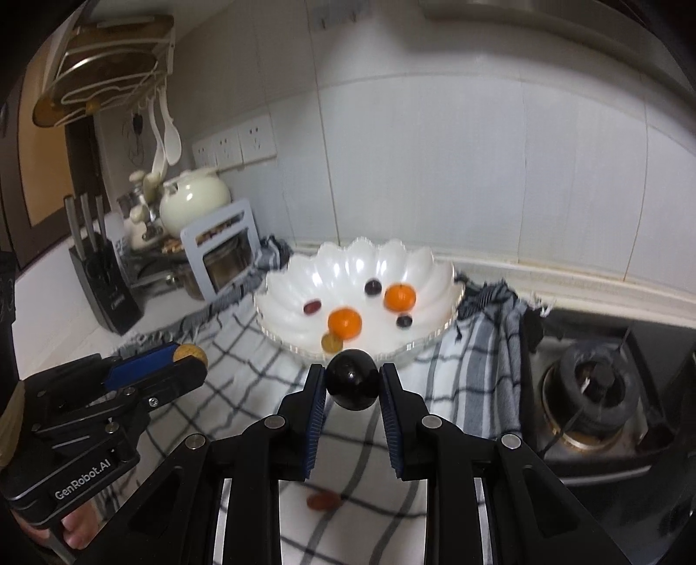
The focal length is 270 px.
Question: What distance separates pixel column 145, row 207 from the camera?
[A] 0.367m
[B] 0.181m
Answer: [A] 0.367m

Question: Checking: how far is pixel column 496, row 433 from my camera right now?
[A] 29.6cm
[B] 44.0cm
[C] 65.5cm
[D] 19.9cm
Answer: [D] 19.9cm

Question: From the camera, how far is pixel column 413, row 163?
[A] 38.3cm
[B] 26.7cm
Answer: [A] 38.3cm

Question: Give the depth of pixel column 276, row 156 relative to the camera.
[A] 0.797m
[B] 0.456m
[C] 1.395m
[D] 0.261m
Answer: [B] 0.456m

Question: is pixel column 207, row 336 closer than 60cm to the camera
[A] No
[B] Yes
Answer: [B] Yes

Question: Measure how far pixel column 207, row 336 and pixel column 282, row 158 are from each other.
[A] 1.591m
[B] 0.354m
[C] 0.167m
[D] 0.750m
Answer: [B] 0.354m

